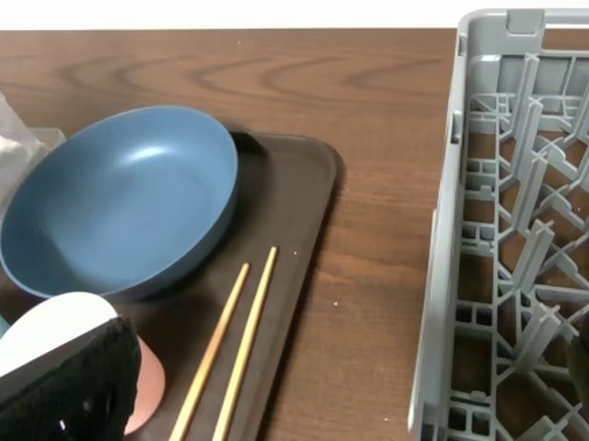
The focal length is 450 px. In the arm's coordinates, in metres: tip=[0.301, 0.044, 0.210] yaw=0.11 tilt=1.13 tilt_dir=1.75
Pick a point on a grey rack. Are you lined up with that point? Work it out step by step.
Grey rack: at (566, 213)
Spot straight below the gripper: below the image
Gap right in the image: about 0.141 m
Gap up in the image: about 0.176 m
Image right, in the arm's axes = (cos(yaw), sin(yaw)) = (cos(0.11), sin(0.11)) = (0.994, 0.110)
Image up, in the arm's axes = (-sin(yaw), cos(yaw)) = (-0.110, 0.994)
Move = gap right * image right + gap up * image up = 0.141 * (0.994, 0.110) + 0.176 * (-0.110, 0.994) = (0.121, 0.190) m
Goal = tip + move = (0.301, 0.044) + (0.121, 0.190) = (0.422, 0.234) m
Length of the move = sqrt(0.121^2 + 0.190^2) = 0.225 m
Lined up (within 0.02 m)? 0.225 >= 0.02, so no
